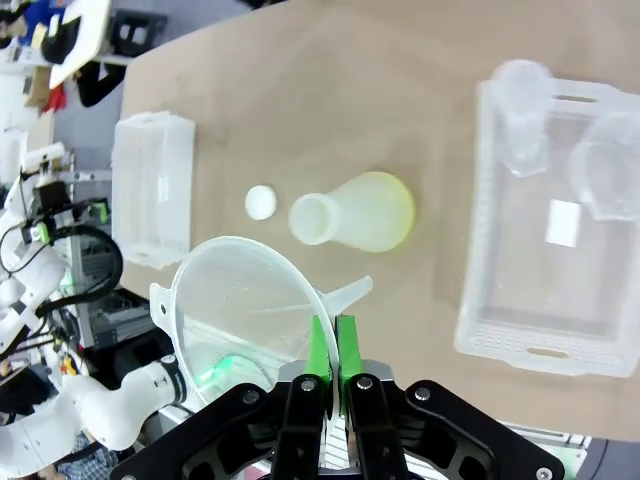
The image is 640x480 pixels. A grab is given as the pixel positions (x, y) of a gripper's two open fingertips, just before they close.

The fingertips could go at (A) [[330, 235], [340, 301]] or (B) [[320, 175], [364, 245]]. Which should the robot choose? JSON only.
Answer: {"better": "B", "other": "finger_hits_object"}

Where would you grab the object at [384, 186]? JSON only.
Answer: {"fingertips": [[340, 182], [347, 250]]}

